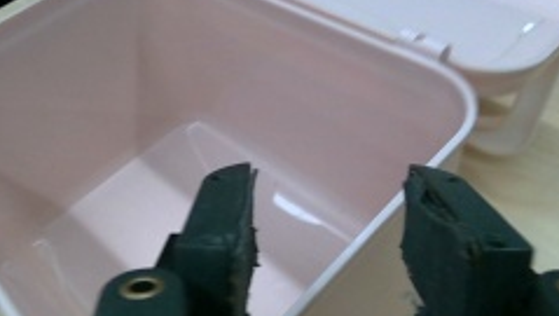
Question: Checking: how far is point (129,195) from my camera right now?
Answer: 33.2 cm from the camera.

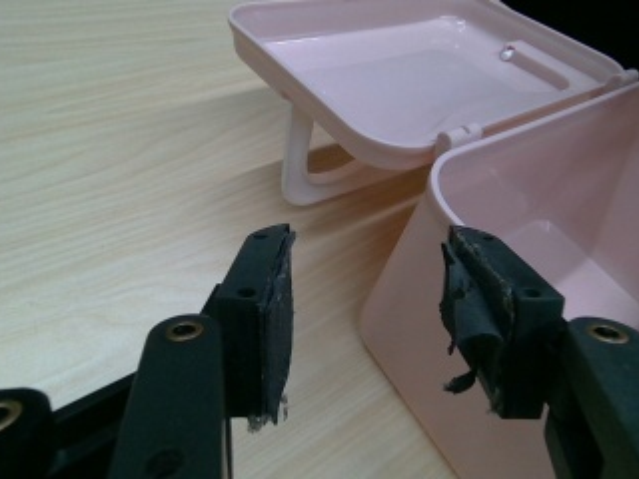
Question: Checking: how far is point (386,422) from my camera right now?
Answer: 23.0 cm from the camera.

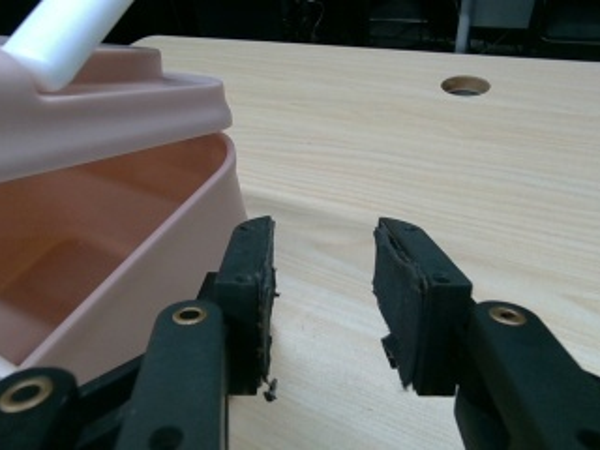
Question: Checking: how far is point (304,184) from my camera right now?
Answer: 34.9 cm from the camera.

